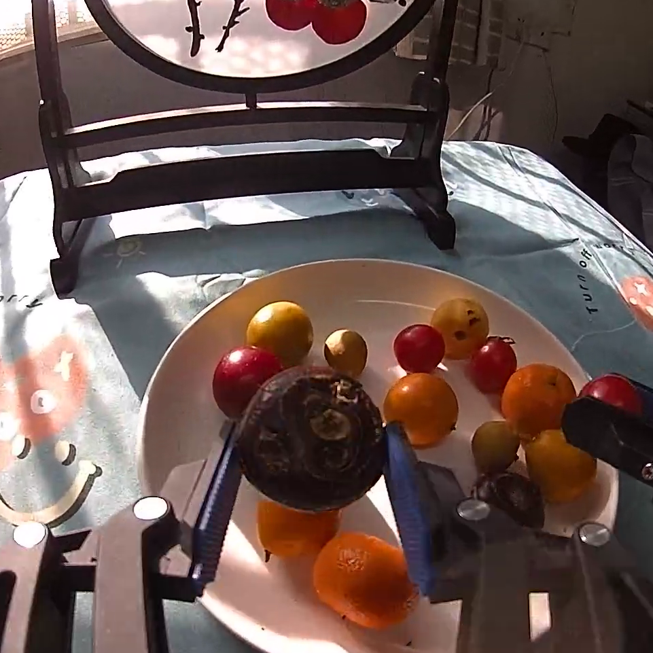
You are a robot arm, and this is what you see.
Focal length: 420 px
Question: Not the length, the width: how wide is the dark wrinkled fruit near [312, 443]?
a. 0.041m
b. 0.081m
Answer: a

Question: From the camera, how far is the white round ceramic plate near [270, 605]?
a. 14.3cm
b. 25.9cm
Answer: a

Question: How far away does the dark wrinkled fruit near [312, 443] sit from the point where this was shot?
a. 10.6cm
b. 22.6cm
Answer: a

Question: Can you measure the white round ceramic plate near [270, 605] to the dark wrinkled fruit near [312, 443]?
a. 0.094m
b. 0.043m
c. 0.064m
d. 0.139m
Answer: a

